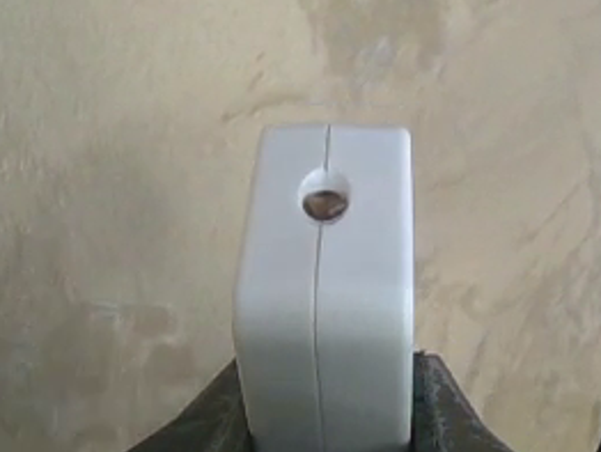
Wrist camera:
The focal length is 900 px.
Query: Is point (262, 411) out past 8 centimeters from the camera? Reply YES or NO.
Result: YES.
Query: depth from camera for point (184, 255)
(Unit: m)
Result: Roughly 0.209 meters.
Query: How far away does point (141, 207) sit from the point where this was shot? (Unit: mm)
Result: Roughly 199 millimeters.
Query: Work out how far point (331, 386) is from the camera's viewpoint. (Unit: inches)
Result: Roughly 3.9 inches.
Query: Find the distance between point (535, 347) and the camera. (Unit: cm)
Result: Roughly 35.8 centimeters.
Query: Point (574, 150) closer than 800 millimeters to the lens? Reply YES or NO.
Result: YES.
